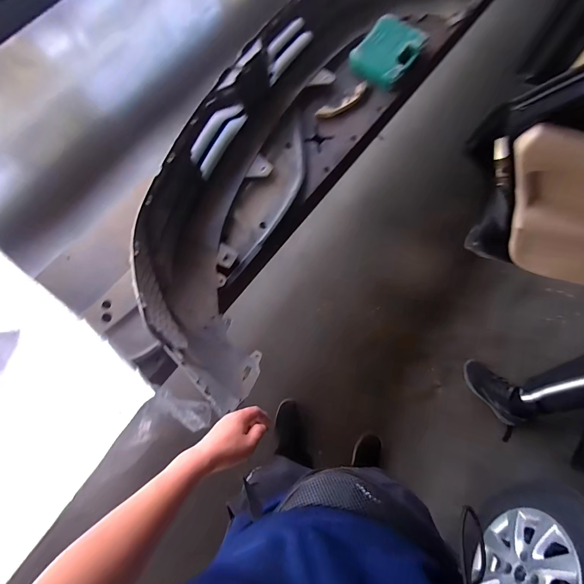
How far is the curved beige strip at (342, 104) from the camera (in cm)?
112.2
